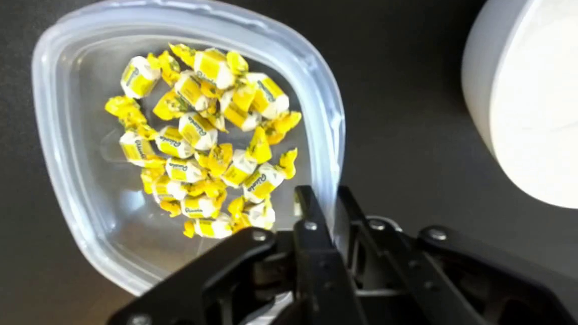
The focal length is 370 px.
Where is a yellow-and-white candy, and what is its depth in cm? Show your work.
Location: (183, 169)
Opposite edges: (165, 169), (206, 171)
Size in pixels = √((206 - 165)² + (171 - 169)²) = 41 px
Physical size ≈ 2.2 cm
Distance = focal length · physical size / size in pixels = 370 · 2.2 / 41 = 19.9 cm
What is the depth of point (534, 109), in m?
0.258
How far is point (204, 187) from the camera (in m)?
0.201
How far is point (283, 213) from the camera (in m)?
0.208
